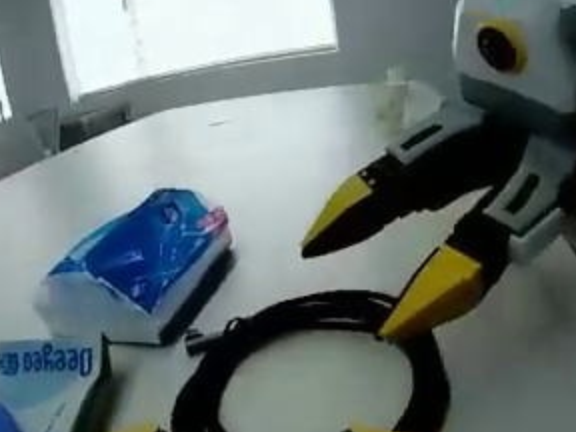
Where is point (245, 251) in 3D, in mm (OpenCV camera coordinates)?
(-35, 28, 341)

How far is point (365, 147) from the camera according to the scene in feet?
1.983

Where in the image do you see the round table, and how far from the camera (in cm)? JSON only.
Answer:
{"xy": [323, 159], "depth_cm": 57.6}

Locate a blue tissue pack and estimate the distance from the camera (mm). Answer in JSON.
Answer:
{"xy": [143, 259], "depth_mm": 269}

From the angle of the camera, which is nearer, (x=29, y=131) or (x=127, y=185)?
(x=127, y=185)

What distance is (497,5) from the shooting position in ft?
0.520

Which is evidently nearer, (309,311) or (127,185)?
(309,311)

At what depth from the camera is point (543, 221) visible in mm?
163

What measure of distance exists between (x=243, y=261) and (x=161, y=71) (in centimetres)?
231.8

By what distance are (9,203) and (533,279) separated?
2.732 ft

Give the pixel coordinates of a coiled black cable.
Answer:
(313, 409)

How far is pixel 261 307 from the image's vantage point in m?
0.262

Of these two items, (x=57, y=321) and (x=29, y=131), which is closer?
(x=57, y=321)

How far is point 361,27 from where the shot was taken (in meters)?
1.952

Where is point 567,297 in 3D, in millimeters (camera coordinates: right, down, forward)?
(172, 47, 216)

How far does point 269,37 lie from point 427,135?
213.7 cm

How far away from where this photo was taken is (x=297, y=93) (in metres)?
1.506

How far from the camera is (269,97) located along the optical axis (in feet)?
4.910

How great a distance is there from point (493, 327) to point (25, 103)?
323.4cm

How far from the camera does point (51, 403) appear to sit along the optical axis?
173mm
